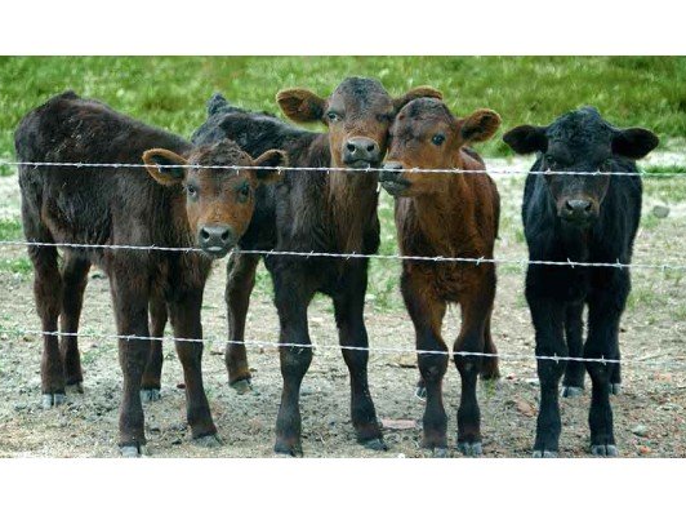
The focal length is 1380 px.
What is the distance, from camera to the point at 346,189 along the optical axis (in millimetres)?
7531

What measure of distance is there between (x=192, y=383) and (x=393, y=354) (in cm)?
229

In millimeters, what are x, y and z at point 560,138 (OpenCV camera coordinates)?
(1150, -628, 7288)

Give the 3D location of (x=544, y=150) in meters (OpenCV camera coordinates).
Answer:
(1.11, -0.59, 7.54)

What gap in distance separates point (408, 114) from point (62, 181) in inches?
86.2

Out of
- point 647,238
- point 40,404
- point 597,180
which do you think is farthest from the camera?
point 647,238

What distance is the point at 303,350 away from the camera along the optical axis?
298 inches

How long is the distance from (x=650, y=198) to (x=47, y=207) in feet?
22.8

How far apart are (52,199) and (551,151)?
3036 millimetres

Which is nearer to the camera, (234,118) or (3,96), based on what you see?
(234,118)

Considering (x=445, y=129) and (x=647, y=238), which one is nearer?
(x=445, y=129)

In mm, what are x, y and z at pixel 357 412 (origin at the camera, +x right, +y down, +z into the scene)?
(83, 871, 7739)

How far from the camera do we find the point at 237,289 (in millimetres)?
8973

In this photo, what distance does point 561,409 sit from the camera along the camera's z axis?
27.9 feet

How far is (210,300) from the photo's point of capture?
11088 mm

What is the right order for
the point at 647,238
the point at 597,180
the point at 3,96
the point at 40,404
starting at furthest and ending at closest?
the point at 3,96, the point at 647,238, the point at 40,404, the point at 597,180

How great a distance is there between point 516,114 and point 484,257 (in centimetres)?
663

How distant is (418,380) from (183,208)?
2214 mm

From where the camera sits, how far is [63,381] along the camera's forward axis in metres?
8.58

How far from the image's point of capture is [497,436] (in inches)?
312

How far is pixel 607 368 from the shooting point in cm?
757

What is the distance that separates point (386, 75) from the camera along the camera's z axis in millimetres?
15573

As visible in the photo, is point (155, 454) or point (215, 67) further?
point (215, 67)
